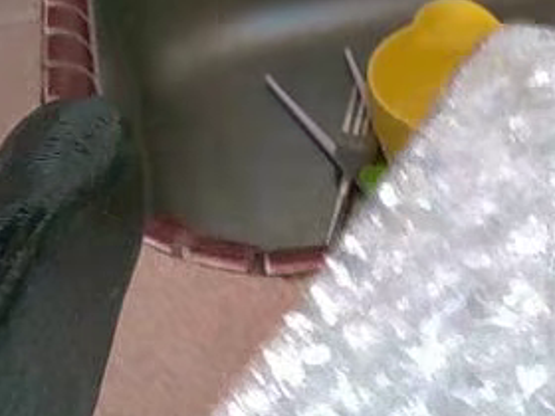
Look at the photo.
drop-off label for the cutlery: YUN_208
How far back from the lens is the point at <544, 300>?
Estimated at 12.1 centimeters.

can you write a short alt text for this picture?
a wrist camera view of cutlery and a yellow cup in a grey basin with a reddish rim, partly hidden by a shiny white textured material.

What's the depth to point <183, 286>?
20.8 centimeters.

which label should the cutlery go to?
YUN_208

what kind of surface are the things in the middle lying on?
a smooth grey basin, probably a sink

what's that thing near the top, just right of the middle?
it looks like a yellow cup.

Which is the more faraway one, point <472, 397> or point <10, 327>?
Farther: point <472, 397>

